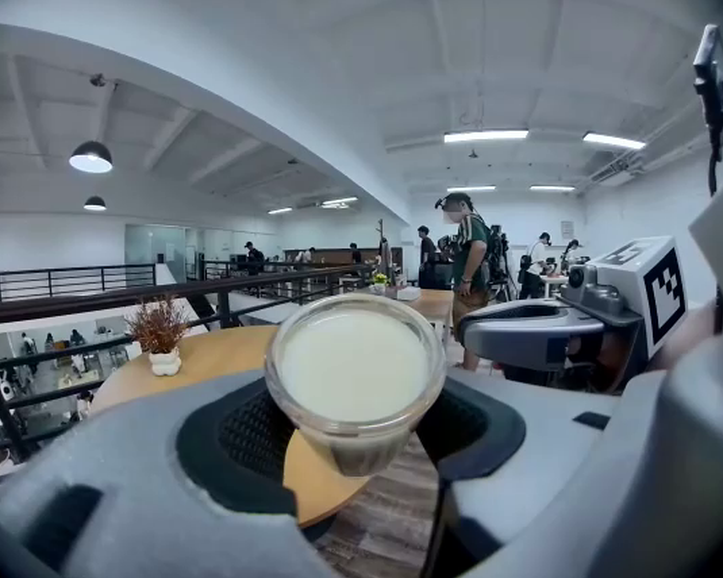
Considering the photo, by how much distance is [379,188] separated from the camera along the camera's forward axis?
3.609 m

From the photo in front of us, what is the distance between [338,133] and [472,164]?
4.177 m

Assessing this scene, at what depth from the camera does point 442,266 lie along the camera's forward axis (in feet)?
10.063

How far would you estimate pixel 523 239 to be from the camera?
534.0 centimetres

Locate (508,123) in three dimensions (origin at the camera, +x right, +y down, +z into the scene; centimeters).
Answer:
(283.6, -300.9, 262.1)

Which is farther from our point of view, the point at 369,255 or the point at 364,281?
the point at 369,255

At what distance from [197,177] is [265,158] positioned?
2561mm

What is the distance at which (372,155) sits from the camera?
329.3 centimetres

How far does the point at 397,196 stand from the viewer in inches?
196.32

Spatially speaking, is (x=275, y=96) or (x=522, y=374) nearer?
(x=522, y=374)

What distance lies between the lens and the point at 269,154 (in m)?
3.901

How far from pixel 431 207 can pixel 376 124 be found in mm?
3578

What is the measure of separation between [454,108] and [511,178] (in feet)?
12.548

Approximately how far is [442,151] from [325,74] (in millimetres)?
3369

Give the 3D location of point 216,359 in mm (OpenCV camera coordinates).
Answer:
(-550, 287, 675)

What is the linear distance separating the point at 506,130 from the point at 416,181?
153.38 inches

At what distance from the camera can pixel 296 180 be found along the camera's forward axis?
540.4 cm

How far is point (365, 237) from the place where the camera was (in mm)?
6447

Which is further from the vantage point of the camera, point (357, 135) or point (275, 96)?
point (357, 135)

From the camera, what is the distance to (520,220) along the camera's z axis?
5.272 metres

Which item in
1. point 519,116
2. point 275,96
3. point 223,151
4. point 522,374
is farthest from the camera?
point 223,151

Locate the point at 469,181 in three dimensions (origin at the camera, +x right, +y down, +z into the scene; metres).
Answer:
(3.324, -3.179, 5.277)

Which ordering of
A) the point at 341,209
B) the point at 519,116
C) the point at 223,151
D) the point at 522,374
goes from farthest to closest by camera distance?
the point at 341,209 → the point at 223,151 → the point at 519,116 → the point at 522,374
